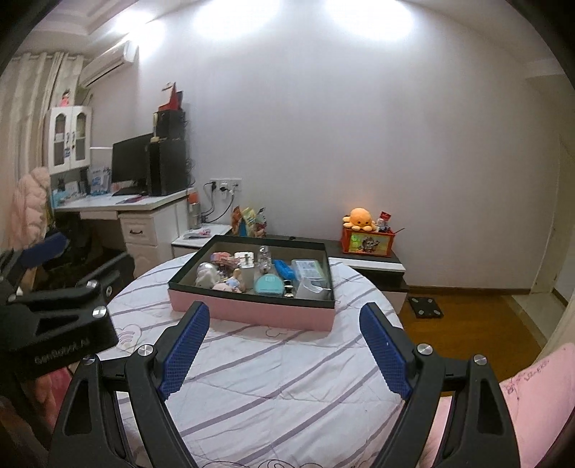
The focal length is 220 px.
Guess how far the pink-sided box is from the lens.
roughly 33.1 centimeters
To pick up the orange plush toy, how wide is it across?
roughly 13.4 centimeters
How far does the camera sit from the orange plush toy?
roughly 128.1 centimeters
